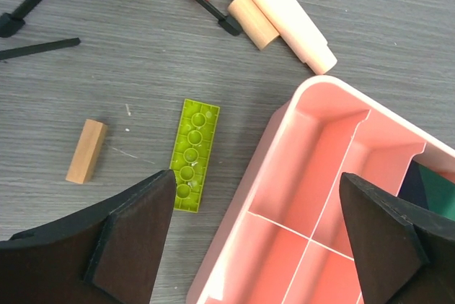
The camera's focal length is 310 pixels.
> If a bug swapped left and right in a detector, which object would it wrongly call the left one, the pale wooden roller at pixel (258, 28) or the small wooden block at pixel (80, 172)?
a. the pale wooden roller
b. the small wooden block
a.
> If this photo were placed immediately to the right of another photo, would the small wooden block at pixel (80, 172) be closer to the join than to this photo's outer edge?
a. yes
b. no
a.
